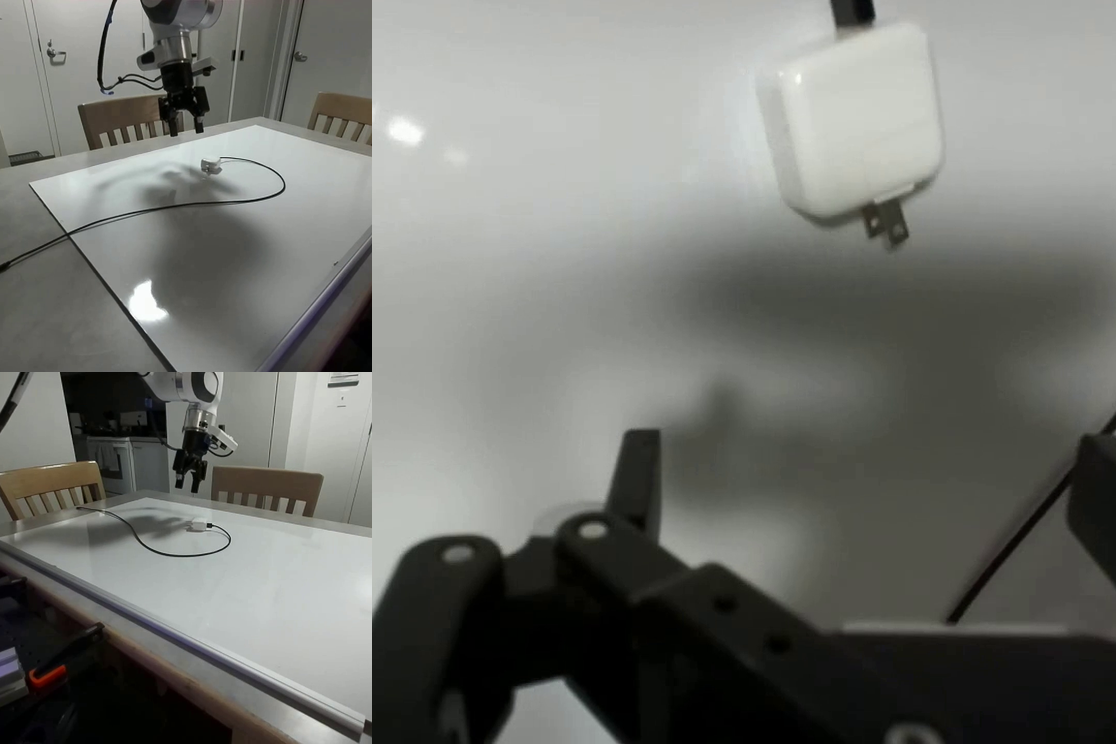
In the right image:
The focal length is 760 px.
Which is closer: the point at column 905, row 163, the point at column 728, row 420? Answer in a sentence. Looking at the point at column 905, row 163 and the point at column 728, row 420, what sits nearer the lens is the point at column 905, row 163.
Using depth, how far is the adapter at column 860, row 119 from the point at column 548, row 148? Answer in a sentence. The distance separating the adapter at column 860, row 119 and the point at column 548, row 148 is roughly 8.6 cm.
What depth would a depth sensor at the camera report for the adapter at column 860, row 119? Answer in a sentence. The adapter at column 860, row 119 has a depth from the camera of 20.8 cm.
